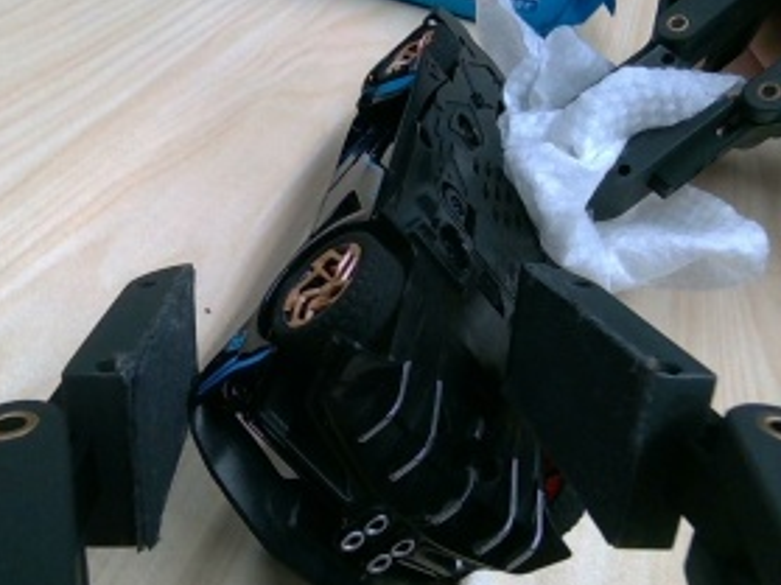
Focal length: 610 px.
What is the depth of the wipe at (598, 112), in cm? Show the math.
True size ≈ 5.4 cm
Edges: (499, 128), (729, 91)
Apparent size = √((729 − 499)² + (128 − 91)²) = 233 px
Distance = focal length × true size / apparent size = 610 × 5.4 / 233 = 14.1 cm
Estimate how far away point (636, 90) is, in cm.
13.7
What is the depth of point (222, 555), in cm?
11.9
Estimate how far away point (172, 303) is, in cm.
8.8
